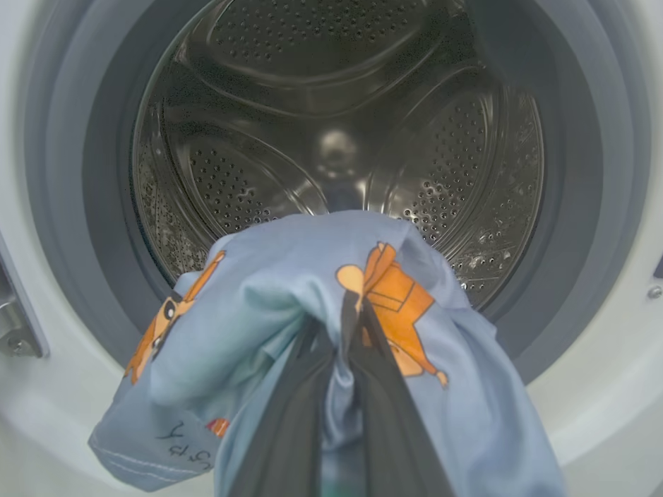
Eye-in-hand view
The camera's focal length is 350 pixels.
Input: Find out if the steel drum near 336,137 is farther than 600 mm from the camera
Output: Nope
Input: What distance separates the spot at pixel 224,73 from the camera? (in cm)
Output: 44.5 cm or so.
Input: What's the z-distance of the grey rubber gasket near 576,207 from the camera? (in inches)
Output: 7.8 in from the camera.
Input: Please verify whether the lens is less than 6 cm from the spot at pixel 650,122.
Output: Nope
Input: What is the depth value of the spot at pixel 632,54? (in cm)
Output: 14.8 cm from the camera.
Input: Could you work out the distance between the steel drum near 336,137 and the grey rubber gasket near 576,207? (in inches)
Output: Around 13.5 in.
